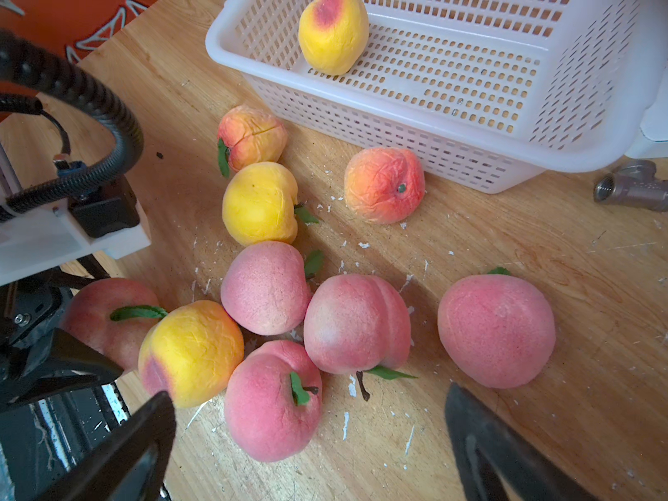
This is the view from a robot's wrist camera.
- What horizontal-and-vertical displacement aligns the gripper with the metal pipe fitting, in cm?
- Adjust 27.7 cm right and 1.9 cm up.
- gripper pushed 8 cm where it points... still short of the metal pipe fitting? Yes or no?
- yes
- Which side of the fingers is the pink leafed peach on, and how far over, in cm?
- About 2.7 cm left, I think.
